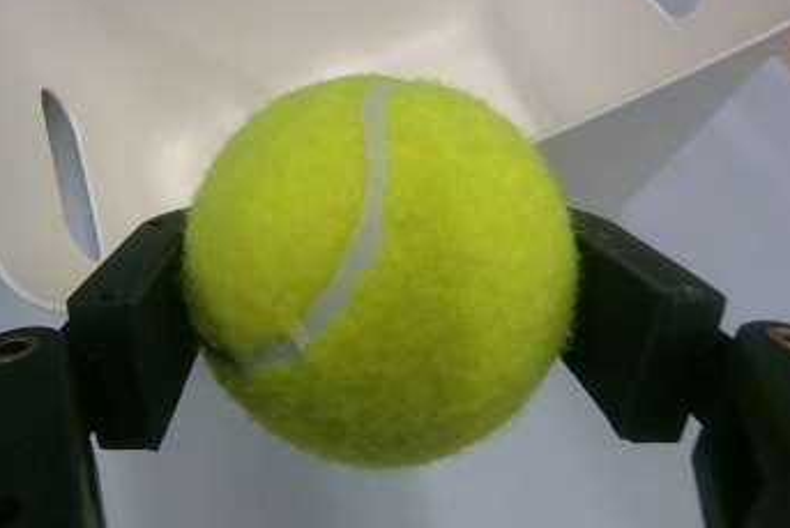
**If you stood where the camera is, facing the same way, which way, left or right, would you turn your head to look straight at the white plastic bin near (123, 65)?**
left

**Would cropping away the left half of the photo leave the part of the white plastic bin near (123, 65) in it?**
no

